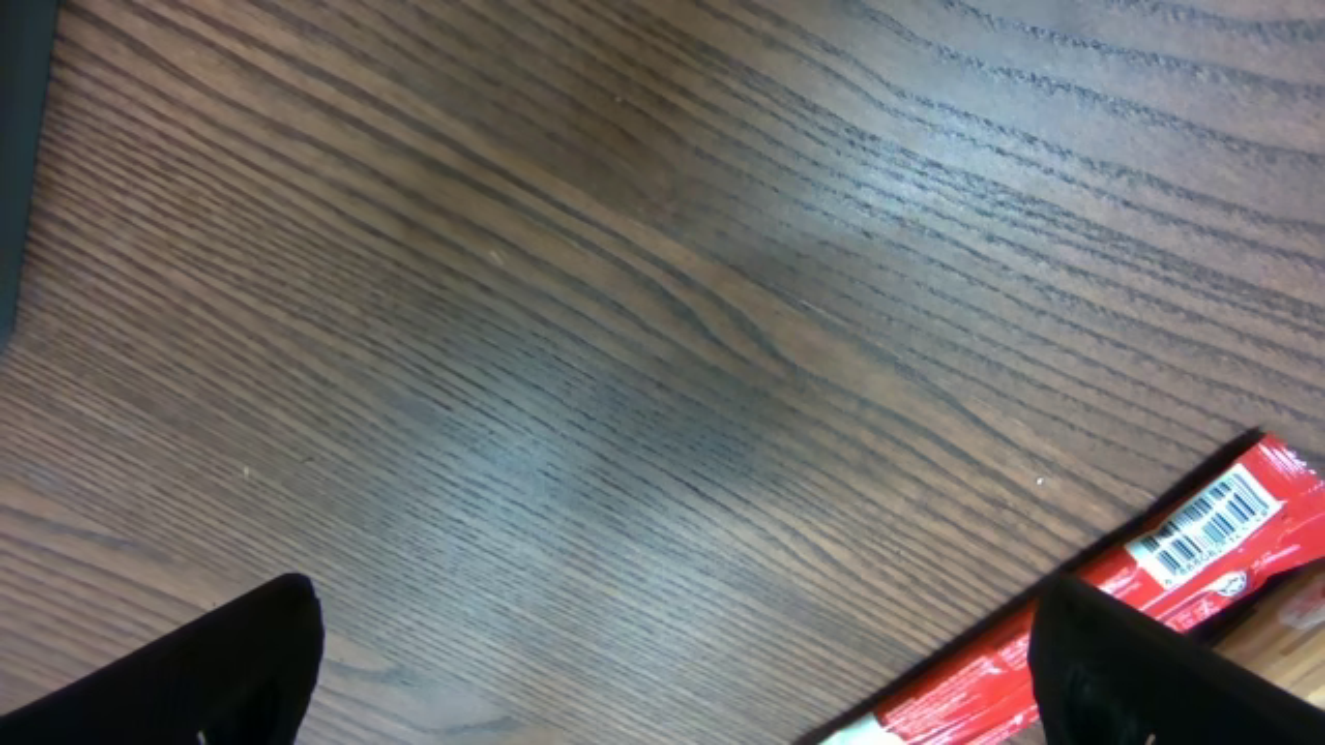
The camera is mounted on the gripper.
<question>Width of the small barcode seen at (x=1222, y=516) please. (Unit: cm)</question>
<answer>1.5 centimetres.</answer>
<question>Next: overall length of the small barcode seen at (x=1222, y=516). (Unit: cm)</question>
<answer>3.3 centimetres.</answer>
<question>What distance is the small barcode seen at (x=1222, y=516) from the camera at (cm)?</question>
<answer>16.4 centimetres.</answer>
